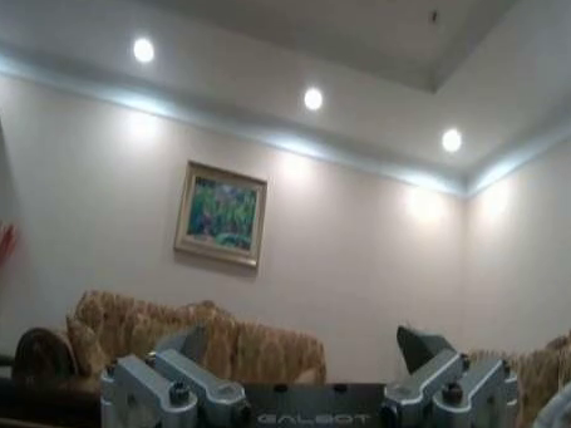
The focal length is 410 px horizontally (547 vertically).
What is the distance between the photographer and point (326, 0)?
2852mm

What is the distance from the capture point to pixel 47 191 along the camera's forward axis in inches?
135.38

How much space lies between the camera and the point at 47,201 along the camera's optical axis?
3423 millimetres

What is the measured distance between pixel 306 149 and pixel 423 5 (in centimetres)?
161.7

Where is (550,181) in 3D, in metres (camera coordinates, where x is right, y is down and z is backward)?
(2.146, -0.199, -3.281)

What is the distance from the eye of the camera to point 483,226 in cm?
398.9

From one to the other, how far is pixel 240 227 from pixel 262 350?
2.988 ft

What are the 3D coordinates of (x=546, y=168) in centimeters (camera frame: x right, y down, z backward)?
(216.1, -28.1, -335.1)

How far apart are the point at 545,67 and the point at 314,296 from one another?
91.27 inches

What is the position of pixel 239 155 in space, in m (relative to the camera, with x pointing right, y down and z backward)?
(-0.455, -0.431, -3.917)

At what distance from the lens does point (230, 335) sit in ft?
10.865

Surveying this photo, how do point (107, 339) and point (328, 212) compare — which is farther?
point (328, 212)

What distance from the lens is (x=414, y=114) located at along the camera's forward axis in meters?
3.679

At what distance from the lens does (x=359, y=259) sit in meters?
3.976

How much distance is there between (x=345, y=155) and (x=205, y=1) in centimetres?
184.3

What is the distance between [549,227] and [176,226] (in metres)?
3.108

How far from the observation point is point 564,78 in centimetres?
303.9

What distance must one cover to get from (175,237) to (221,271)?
475 mm

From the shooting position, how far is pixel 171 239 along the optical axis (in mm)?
3611
